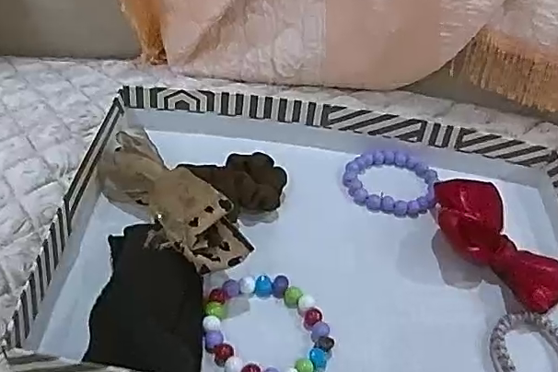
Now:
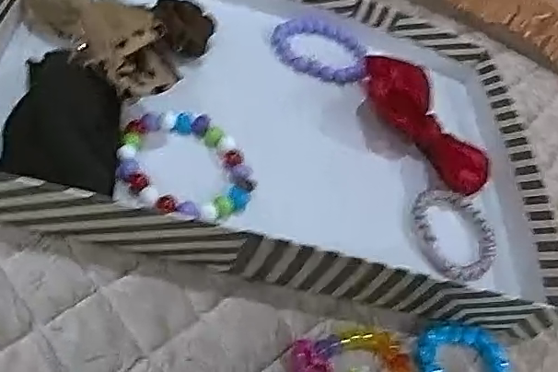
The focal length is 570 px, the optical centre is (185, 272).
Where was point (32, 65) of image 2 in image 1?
[114, 242]
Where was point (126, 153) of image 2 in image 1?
[210, 323]
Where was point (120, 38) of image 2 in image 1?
[192, 216]
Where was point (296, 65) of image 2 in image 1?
[369, 204]
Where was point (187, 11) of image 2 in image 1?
[257, 166]
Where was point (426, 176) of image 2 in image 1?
[503, 300]
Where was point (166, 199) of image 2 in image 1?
[250, 367]
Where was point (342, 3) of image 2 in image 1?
[408, 129]
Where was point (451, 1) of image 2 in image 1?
[514, 98]
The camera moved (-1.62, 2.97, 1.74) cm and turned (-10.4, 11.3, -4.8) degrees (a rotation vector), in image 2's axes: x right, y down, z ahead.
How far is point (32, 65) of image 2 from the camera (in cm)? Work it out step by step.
Same point in image 1: (114, 242)
Lens distortion: too large to triangulate
Depth ≈ 26.9 cm
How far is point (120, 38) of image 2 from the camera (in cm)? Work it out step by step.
Same point in image 1: (192, 216)
Lens distortion: too large to triangulate
Depth ≈ 24.5 cm
